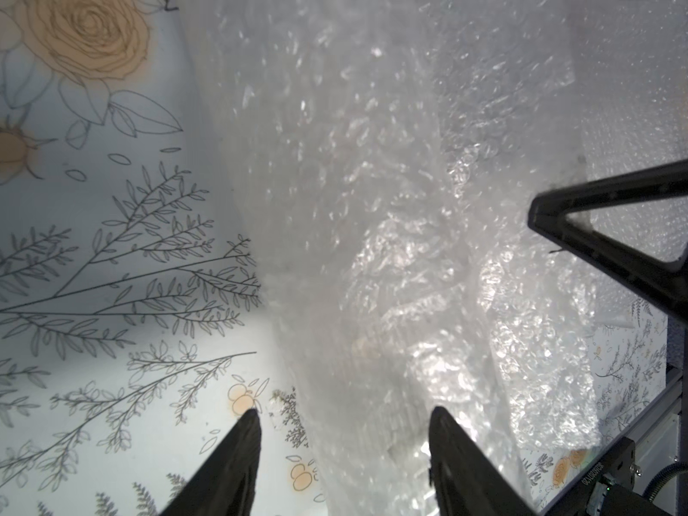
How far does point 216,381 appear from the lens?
0.140m

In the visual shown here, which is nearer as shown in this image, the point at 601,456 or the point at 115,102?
the point at 115,102

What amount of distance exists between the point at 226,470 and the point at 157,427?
84mm

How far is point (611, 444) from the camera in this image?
1.247 feet

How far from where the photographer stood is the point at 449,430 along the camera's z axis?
80 mm

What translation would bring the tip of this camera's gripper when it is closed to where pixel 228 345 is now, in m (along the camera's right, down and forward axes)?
(-0.056, -0.010, 0.046)

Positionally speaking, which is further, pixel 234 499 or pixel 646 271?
pixel 646 271

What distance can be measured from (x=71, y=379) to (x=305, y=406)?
0.106 m

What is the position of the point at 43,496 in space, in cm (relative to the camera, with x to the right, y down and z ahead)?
(-11.8, 8.8, 11.3)

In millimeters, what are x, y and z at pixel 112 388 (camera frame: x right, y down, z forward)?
(-98, 52, 121)

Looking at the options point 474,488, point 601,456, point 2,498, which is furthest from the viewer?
point 601,456

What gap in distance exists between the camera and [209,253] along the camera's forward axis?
0.443 feet

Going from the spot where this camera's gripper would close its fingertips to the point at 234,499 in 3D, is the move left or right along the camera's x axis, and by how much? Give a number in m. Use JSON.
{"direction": "left", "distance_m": 0.029}

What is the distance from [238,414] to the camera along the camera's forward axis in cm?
14.7

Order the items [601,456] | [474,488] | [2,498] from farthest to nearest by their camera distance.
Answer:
[601,456]
[2,498]
[474,488]

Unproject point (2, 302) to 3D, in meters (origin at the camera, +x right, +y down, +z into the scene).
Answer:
(-0.124, 0.015, 0.104)

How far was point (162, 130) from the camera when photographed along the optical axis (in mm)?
123

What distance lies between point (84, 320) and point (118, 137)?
70 millimetres

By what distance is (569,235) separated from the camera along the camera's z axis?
135 millimetres

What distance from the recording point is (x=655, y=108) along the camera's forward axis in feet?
0.957

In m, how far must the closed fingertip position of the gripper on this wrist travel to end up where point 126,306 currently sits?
0.099

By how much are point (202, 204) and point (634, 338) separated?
53.4 centimetres

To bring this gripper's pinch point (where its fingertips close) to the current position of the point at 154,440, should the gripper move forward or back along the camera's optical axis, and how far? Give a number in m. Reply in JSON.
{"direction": "forward", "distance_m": 0.034}

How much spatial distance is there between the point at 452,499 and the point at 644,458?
601 mm

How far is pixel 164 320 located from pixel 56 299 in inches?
1.46

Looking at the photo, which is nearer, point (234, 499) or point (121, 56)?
point (234, 499)

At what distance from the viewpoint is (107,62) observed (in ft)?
0.368
